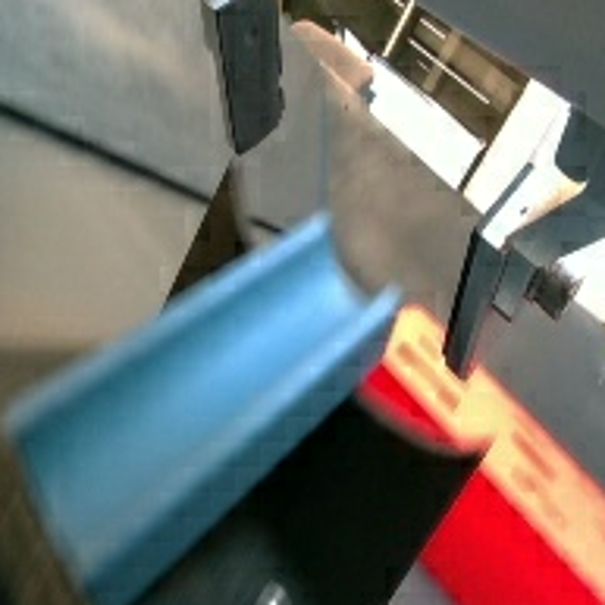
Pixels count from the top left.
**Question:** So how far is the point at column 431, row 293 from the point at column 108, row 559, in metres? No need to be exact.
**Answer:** 0.52 m.

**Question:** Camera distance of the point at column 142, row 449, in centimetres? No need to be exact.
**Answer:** 12 cm.

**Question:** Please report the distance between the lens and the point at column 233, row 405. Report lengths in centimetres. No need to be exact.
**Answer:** 13 cm.

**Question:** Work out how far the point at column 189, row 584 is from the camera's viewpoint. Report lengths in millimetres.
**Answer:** 135 mm.

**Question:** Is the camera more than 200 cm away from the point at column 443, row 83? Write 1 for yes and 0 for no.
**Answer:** 1

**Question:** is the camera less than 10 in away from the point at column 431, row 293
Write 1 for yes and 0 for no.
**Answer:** 0

